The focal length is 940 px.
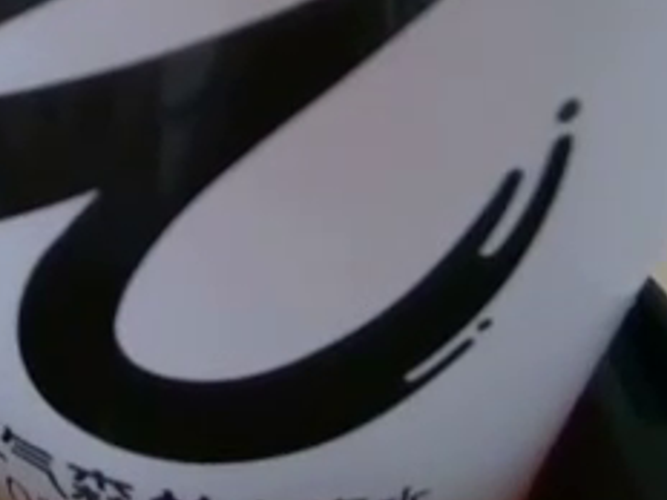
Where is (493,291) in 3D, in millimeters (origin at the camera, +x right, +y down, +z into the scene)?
(10, 3, 66)

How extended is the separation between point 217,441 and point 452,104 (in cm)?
3.0

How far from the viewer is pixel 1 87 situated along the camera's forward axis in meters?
0.052

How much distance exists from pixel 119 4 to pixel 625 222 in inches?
1.50

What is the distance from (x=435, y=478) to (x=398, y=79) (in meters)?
0.037

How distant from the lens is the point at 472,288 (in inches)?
2.55

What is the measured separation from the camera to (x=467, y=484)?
0.081 meters

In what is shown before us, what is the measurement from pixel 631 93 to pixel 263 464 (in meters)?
0.035

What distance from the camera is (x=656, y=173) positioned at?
0.217 ft

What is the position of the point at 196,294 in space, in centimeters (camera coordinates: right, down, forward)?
(-0.9, 0.3, 6.0)

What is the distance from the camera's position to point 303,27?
0.050 meters

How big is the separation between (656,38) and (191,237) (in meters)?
0.029

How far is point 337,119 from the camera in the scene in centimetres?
5.4

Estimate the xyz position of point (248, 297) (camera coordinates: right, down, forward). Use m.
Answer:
(-0.006, 0.003, 0.060)

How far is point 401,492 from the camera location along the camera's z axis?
76 mm

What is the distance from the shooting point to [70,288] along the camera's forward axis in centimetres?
6.0

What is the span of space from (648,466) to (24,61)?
2.31 inches

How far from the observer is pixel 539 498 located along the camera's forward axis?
98 millimetres
